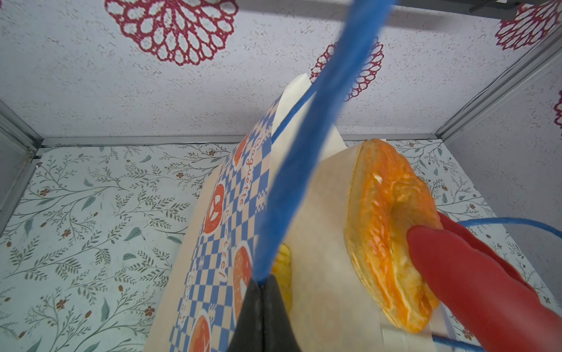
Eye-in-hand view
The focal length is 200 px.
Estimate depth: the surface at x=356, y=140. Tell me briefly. Looks like 60 cm.
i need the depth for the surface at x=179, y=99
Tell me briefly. 45 cm.
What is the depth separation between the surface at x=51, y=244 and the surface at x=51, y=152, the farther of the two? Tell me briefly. Approximately 9 cm.
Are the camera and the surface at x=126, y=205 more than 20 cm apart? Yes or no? yes
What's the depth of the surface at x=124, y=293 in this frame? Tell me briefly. Looks like 33 cm.
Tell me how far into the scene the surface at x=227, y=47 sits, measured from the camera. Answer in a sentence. The surface at x=227, y=47 sits about 38 cm away.
